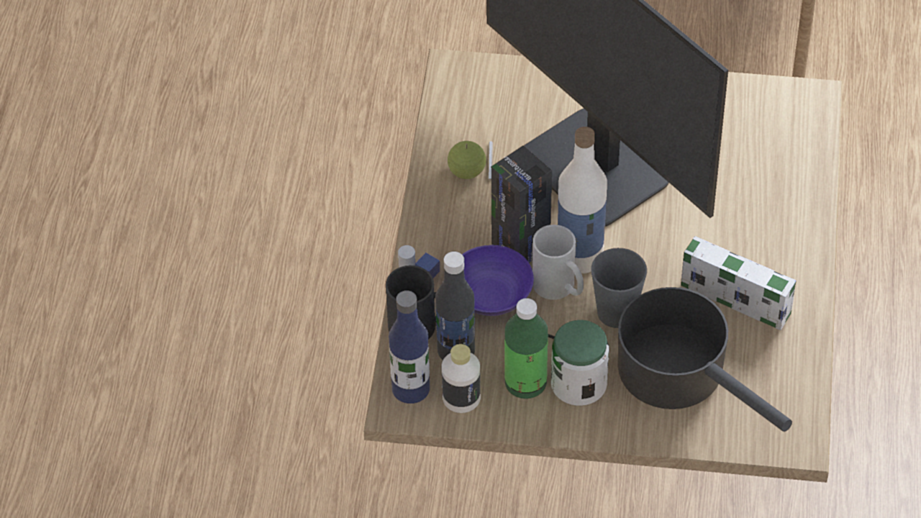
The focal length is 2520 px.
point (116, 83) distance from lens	5.6 meters
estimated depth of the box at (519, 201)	4.0 meters
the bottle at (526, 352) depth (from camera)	3.8 meters
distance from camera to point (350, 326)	5.1 meters
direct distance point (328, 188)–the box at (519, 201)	1.5 meters
